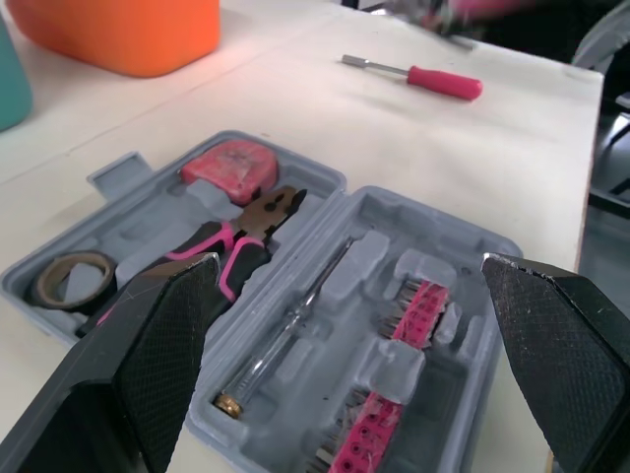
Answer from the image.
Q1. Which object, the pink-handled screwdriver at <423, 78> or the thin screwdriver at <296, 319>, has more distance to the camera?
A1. That's the pink-handled screwdriver.

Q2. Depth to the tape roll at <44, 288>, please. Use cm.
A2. The depth is 21.2cm.

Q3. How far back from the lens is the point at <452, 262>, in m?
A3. Looks like 0.256m.

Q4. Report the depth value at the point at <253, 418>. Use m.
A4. 0.178m from the camera.

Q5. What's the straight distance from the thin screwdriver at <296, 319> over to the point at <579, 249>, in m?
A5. My estimate is 0.230m.

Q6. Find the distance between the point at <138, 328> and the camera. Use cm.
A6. The point at <138, 328> sits about 6.2cm away.

